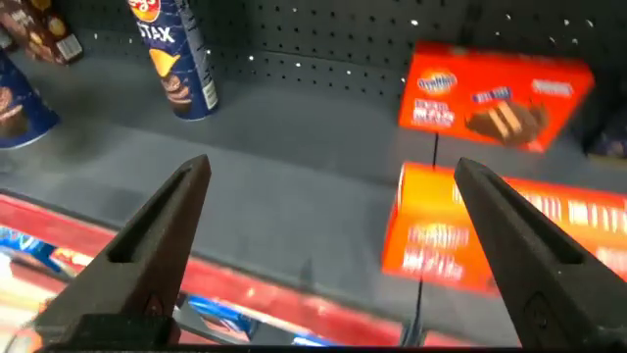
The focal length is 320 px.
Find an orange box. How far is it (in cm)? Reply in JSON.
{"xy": [491, 97], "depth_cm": 37.9}
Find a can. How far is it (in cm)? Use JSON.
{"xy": [167, 23], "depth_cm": 36.6}
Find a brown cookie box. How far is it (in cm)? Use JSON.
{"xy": [37, 28], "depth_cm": 52.5}
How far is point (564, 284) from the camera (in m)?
0.070
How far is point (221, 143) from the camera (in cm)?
41.1
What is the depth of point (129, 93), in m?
0.477
